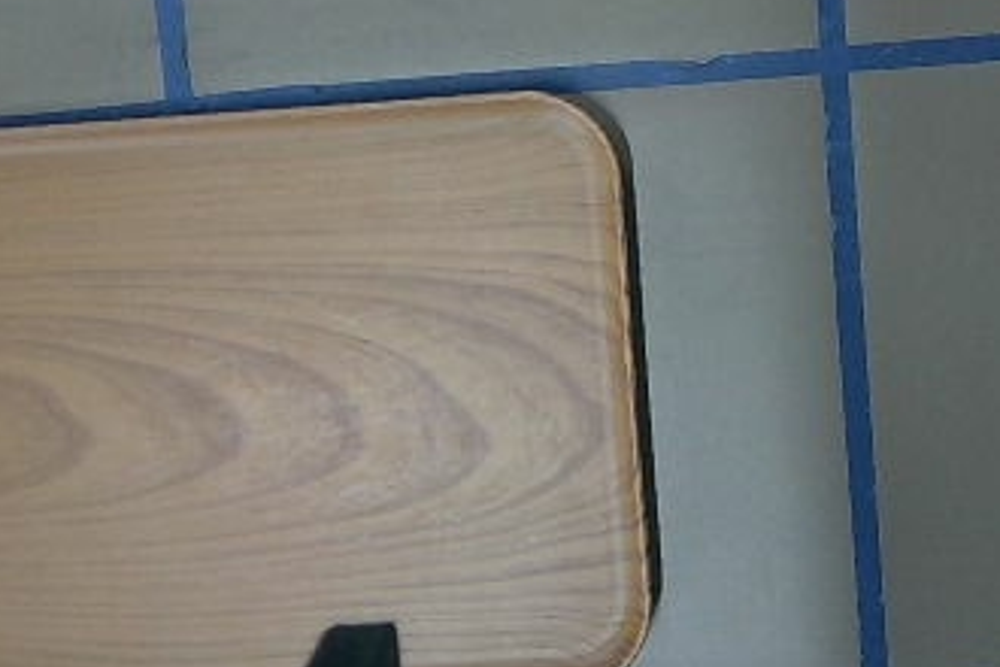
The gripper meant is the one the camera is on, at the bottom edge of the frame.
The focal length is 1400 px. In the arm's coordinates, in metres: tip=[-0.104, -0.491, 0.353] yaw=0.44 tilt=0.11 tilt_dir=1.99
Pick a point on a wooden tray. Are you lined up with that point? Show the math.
Wooden tray: pixel (174, 395)
Spot straight below the gripper: (752, 302)
Error right in the picture: about -0.218 m
Error up in the picture: about -0.030 m
Picture right, in the arm's axes = (cos(yaw), sin(yaw)) = (cos(0.44), sin(0.44)) = (0.905, 0.426)
Picture up, in the arm's axes = (-sin(yaw), cos(yaw)) = (-0.426, 0.905)
Move = error right * picture right + error up * picture up = -0.218 * (0.905, 0.426) + (-0.030) * (-0.426, 0.905) = (-0.185, -0.120) m
Target = tip + move = (-0.104, -0.491) + (-0.185, -0.120) = (-0.289, -0.611) m
Distance to move = sqrt((-0.185)^2 + (-0.120)^2) = 0.221 m
Lined up (within 0.02 m)? 0.221 >= 0.02, so no
